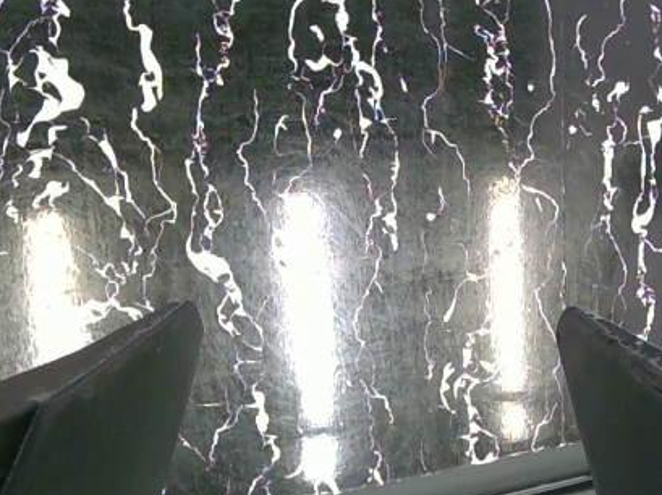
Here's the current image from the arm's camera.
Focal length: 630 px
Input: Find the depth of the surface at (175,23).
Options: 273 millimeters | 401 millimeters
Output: 401 millimeters
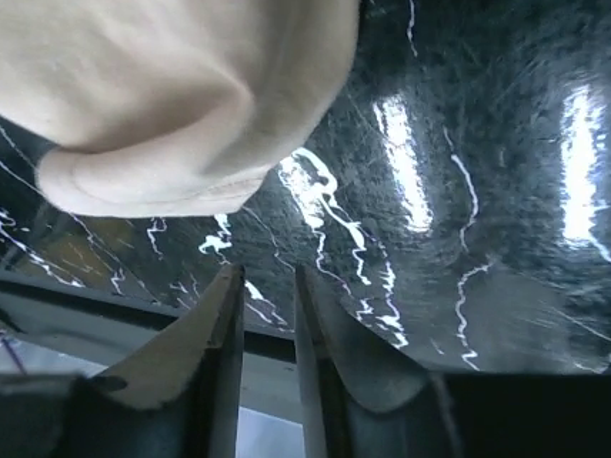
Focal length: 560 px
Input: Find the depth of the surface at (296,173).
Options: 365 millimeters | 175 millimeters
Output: 175 millimeters
